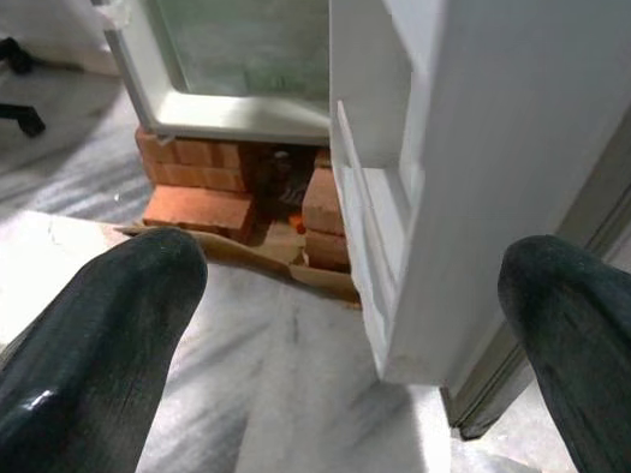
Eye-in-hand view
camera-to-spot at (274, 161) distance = 106.8 cm
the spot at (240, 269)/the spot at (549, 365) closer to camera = the spot at (549, 365)
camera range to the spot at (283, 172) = 107.0 cm
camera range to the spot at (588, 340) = 7.2 cm
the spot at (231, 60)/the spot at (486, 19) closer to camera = the spot at (486, 19)
